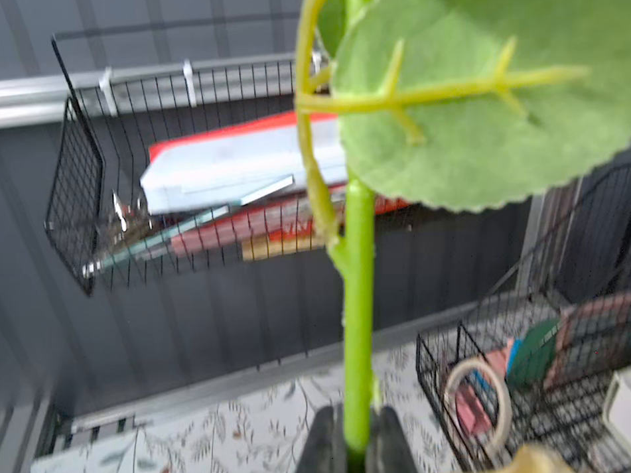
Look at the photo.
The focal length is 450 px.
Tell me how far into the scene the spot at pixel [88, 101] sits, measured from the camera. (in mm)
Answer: It's about 414 mm away.
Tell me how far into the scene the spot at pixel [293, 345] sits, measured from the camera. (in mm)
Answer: It's about 672 mm away.
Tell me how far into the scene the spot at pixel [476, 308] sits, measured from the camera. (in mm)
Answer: It's about 694 mm away.
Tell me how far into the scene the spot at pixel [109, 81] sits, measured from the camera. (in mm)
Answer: It's about 405 mm away.
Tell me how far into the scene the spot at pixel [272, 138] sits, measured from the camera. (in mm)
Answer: It's about 390 mm away.
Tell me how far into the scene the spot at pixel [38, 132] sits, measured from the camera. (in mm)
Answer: It's about 442 mm away.
